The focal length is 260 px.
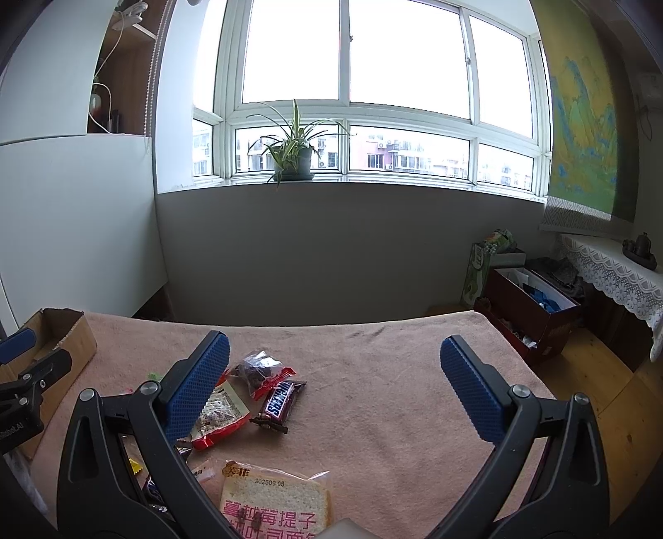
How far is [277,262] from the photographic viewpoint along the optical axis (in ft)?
2.647

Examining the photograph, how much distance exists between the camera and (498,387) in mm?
64

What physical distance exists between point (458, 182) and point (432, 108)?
51.9 cm

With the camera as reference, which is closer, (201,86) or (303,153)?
(303,153)

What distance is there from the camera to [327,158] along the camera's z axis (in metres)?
1.451

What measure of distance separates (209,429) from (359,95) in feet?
5.410

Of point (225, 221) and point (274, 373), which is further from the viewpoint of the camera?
point (225, 221)

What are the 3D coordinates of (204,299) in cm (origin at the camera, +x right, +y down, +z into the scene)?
(-46.3, 13.5, 83.8)

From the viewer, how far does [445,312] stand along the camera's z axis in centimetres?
86.9

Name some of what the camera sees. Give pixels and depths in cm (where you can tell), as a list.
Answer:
- red-edged packet (217, 412): 20.8 cm
- bagged bread slice (275, 499)
- red box (534, 311): 51.8 cm
- small Snickers (279, 400): 22.9 cm

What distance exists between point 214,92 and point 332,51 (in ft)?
2.504

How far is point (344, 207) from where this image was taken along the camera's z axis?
761 millimetres

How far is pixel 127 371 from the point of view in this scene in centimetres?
24.2

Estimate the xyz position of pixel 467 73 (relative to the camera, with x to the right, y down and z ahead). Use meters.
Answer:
(0.948, -1.323, 1.236)

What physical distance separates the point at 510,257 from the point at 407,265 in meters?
0.384

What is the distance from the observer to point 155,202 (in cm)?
70.5

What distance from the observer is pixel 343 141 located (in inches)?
55.16
